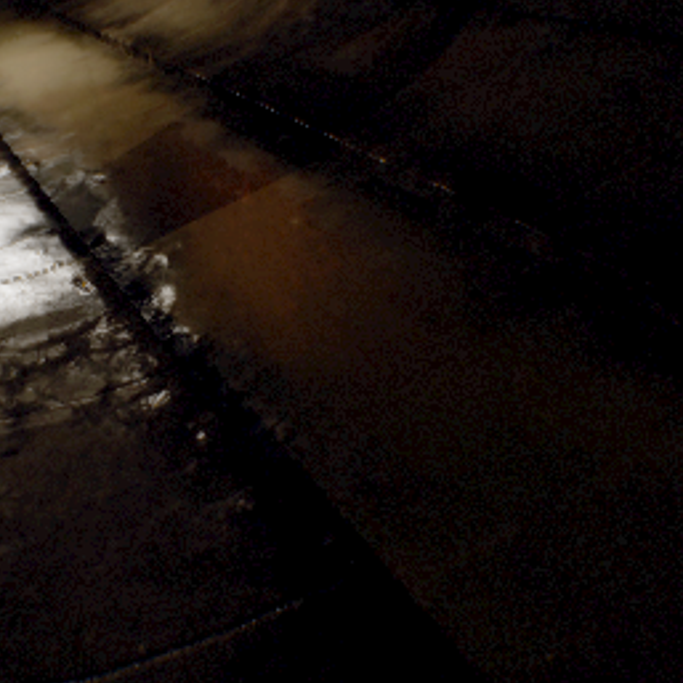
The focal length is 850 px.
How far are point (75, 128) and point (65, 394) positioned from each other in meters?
3.94

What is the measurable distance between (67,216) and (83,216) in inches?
4.8

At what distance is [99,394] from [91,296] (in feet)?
2.74

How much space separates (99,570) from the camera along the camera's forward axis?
2.44 m

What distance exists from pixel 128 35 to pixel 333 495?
6902 mm

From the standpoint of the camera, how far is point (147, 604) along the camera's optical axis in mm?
2344

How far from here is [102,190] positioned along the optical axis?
17.5 feet

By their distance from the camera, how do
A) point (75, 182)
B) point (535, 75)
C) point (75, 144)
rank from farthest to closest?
point (75, 144) > point (75, 182) > point (535, 75)

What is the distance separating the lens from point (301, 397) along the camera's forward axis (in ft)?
10.9

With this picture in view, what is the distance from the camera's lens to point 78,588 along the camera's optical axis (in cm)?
237

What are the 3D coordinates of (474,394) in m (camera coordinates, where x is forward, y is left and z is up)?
(3.23, -0.44, -0.18)

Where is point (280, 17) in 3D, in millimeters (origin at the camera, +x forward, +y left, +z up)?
(7171, 550, 2783)

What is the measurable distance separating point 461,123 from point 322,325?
1.82 m

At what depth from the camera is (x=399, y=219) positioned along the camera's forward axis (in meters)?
4.43

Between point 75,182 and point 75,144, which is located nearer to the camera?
point 75,182

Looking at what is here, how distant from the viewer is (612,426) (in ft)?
9.95

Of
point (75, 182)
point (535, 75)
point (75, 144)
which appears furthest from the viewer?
point (75, 144)

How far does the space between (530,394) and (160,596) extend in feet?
4.95

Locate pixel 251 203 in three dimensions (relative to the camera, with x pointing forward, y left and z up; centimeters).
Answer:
(484, 54, 80)

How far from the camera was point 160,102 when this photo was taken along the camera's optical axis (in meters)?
6.70

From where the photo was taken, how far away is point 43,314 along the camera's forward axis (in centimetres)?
378

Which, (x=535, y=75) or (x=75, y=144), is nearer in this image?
(x=535, y=75)
